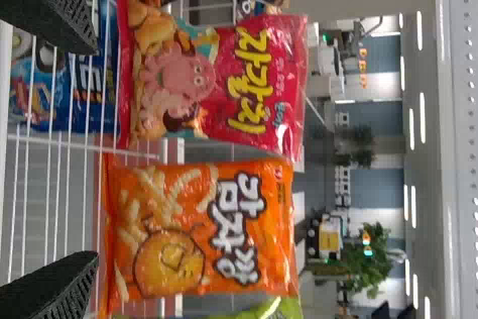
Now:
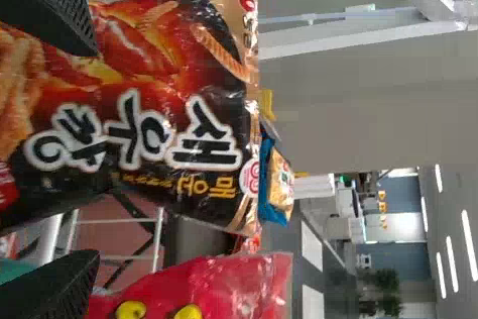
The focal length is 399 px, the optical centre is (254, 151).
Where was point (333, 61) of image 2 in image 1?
out of view
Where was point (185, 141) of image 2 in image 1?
out of view
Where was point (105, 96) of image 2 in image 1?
out of view
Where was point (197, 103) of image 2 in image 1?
out of view
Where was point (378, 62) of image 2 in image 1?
out of view
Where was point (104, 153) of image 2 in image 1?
out of view
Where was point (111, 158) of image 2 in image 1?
out of view
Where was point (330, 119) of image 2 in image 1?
out of view
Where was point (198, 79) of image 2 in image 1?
out of view
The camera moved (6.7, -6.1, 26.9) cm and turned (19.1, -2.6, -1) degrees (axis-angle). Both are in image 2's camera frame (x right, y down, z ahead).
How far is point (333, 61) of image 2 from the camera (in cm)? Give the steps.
Match in image 1: out of view, so can't triangulate
Depth: about 153.0 cm
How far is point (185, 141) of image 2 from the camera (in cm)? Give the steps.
Match in image 1: out of view, so can't triangulate
Depth: about 23.4 cm
